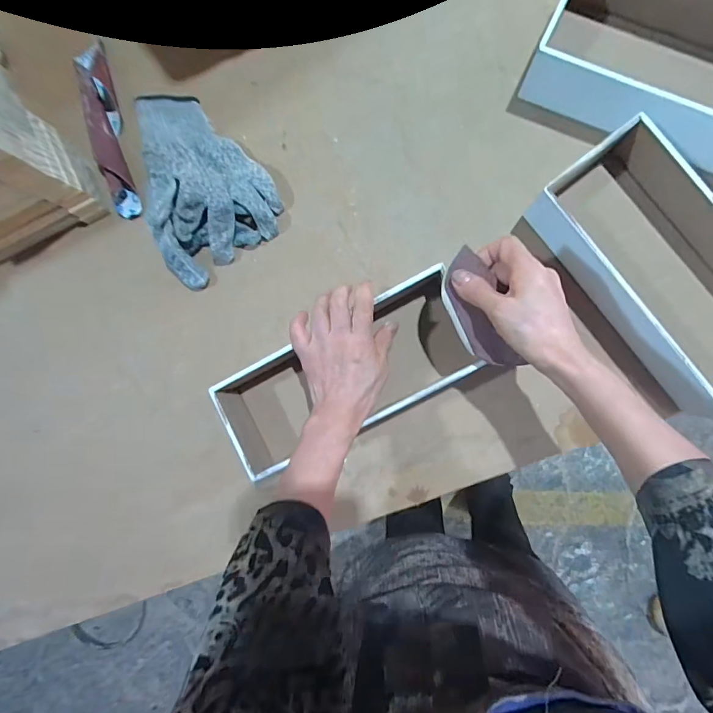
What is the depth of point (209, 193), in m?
0.41
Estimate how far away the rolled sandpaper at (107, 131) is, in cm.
47.4
